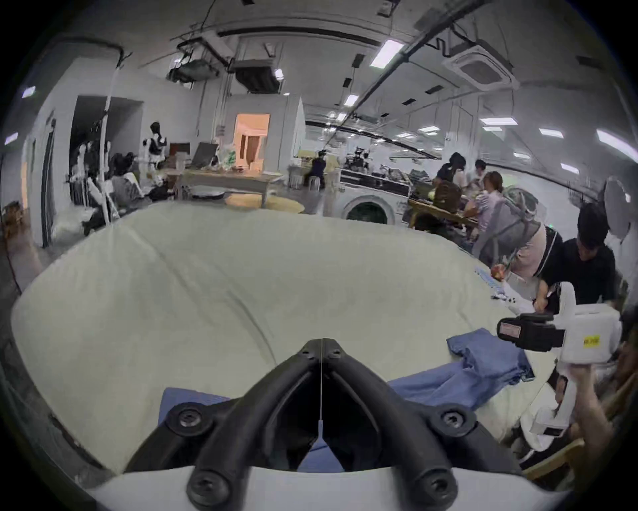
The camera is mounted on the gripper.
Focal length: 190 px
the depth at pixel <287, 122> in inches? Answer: about 190.5 in
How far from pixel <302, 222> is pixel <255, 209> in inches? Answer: about 11.8 in
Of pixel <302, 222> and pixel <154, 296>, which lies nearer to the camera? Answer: pixel <154, 296>
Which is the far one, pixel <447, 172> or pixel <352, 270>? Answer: pixel <447, 172>
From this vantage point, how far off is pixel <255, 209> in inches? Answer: about 38.9 in
